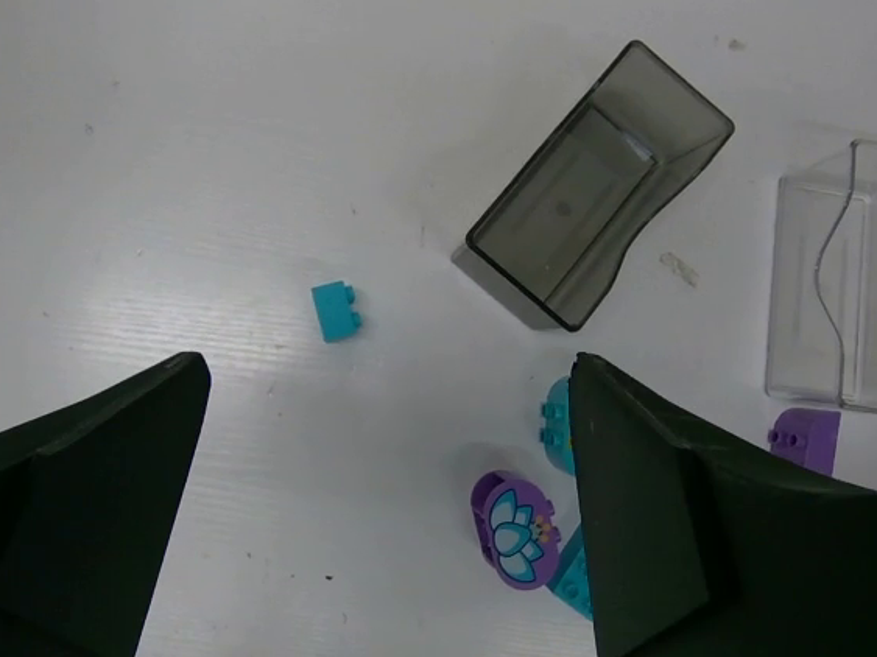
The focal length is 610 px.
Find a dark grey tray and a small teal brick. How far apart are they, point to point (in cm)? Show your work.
Dark grey tray: at (597, 187), depth ≈ 40.6 cm
Small teal brick: at (337, 310), depth ≈ 35.2 cm
Offset in the image plane ≈ 18.6 cm
Depth offset = 40.6 − 35.2 = 5.4 cm
Total distance = √(offset in the image plane² + depth offset²) = √(18.6² + 5.4²) = 19.4 cm
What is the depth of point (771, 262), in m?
0.41
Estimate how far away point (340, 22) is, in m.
0.40
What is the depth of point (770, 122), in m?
0.42
